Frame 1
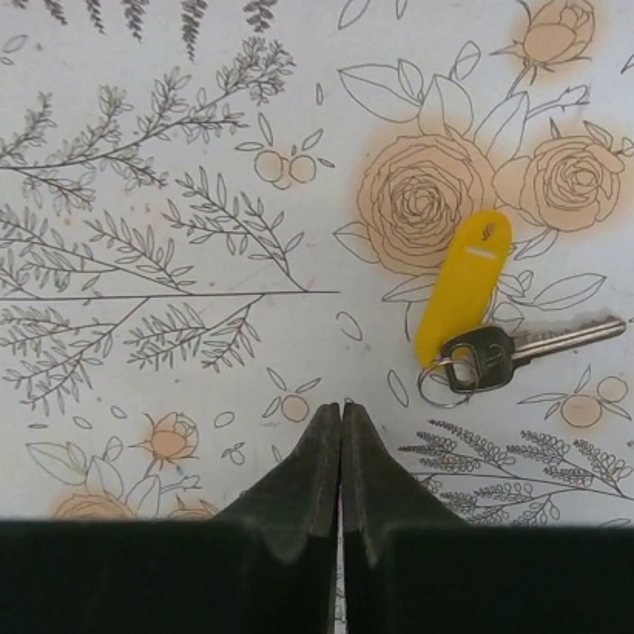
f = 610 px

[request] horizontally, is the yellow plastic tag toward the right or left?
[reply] Right
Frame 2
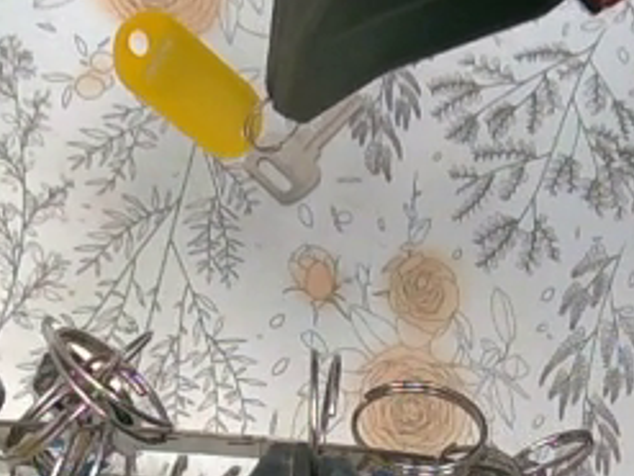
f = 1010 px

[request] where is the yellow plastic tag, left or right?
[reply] Left
